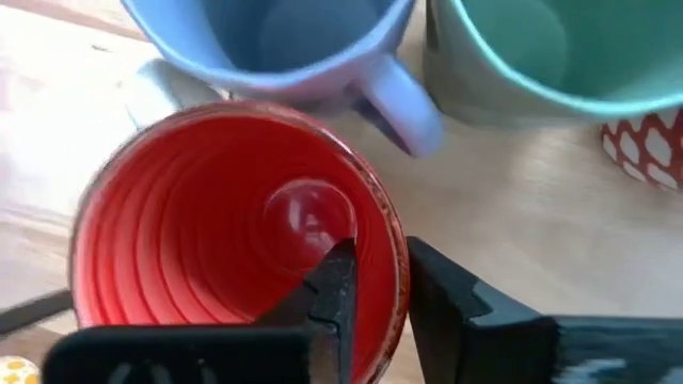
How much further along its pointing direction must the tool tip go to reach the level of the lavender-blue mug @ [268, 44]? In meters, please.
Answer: 0.107
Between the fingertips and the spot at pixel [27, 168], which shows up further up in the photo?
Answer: the spot at pixel [27, 168]
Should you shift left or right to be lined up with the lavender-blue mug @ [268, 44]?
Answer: left
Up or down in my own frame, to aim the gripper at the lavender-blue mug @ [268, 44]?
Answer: up
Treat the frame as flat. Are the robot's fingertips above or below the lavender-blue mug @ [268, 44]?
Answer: below
